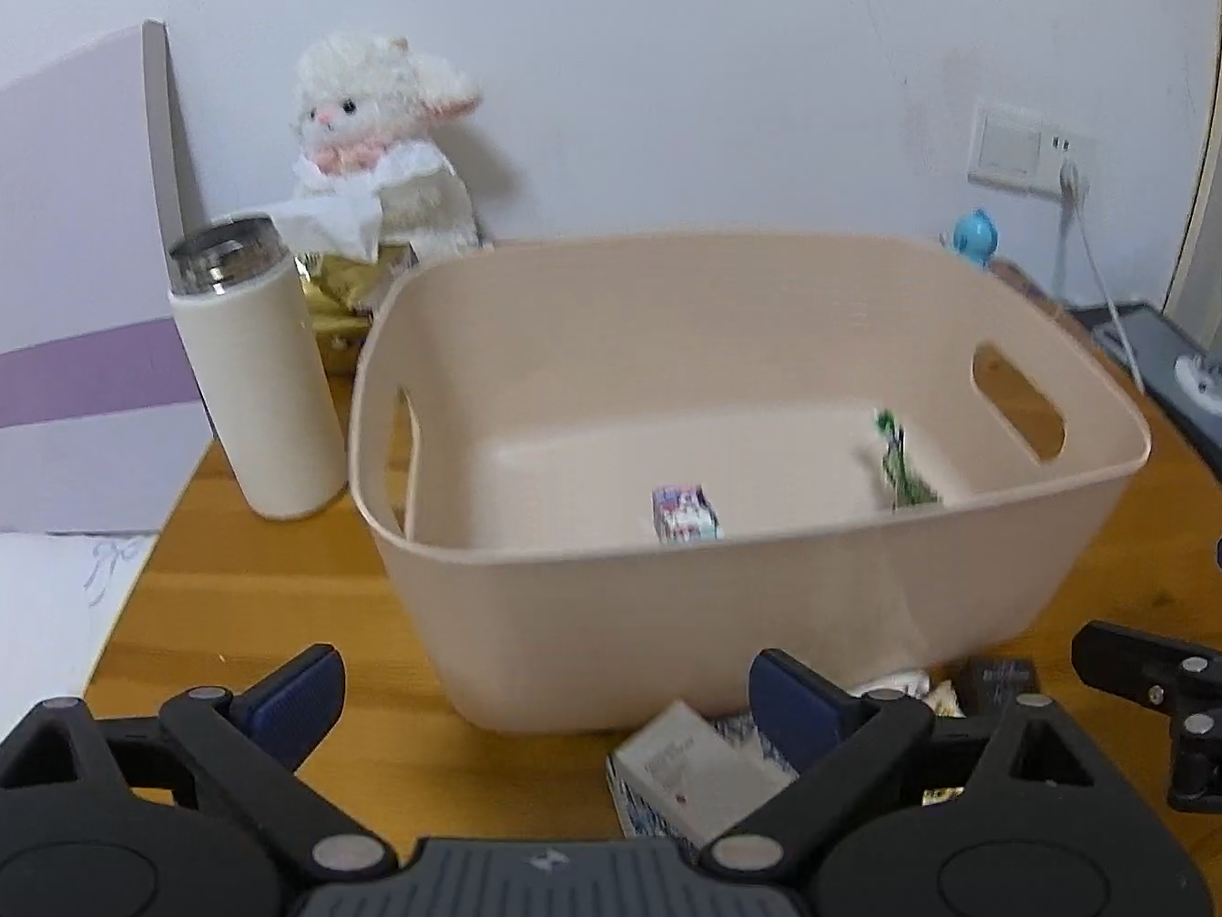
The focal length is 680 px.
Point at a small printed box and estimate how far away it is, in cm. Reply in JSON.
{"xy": [686, 514], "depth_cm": 30.4}
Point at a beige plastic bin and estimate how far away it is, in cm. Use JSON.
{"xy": [731, 591], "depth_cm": 17.9}
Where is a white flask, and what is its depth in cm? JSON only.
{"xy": [258, 382], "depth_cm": 29.8}
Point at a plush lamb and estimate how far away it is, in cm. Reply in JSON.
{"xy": [376, 145], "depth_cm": 46.6}
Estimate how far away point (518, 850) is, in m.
0.060
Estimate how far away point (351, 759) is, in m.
0.248
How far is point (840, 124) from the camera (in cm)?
54.0
